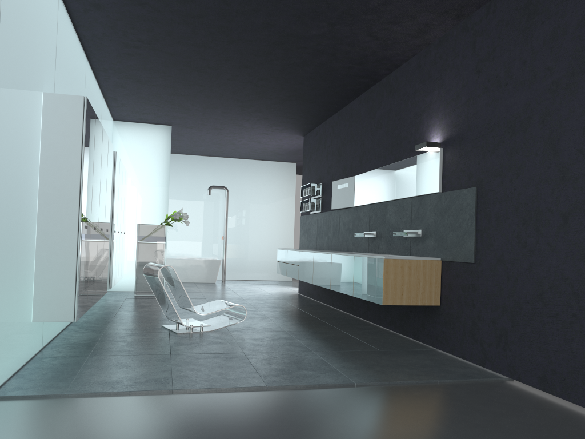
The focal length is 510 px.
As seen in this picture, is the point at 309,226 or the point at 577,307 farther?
the point at 309,226

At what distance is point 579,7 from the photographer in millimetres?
4109

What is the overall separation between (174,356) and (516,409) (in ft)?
10.4

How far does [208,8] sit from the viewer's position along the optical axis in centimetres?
568

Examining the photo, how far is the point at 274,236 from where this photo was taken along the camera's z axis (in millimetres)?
15989

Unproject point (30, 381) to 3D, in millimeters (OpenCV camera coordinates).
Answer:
(-2127, 1225, 4112)

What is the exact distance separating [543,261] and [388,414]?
1949mm

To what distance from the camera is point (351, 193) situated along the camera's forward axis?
8.84m

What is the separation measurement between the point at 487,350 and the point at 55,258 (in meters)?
4.35

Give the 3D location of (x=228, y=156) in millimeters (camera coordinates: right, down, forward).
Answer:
(-1976, -2263, 15572)

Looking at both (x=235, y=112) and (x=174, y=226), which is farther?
(x=174, y=226)

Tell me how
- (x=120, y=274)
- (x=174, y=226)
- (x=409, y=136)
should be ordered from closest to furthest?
(x=409, y=136), (x=120, y=274), (x=174, y=226)

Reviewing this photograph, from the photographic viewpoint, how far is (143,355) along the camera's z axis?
5.18 meters

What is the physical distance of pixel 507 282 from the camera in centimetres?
483

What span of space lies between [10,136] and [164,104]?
240 inches

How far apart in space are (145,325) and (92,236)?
1715 millimetres

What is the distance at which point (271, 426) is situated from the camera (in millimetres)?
3356

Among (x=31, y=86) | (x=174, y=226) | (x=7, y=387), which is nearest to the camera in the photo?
(x=7, y=387)

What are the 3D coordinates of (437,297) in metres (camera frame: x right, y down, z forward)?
(1.71, 0.79, 5.95)

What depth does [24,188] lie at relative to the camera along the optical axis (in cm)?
441

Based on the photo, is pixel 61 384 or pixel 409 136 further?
pixel 409 136

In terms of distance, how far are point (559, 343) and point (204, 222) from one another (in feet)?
40.5

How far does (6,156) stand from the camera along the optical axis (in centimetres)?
387
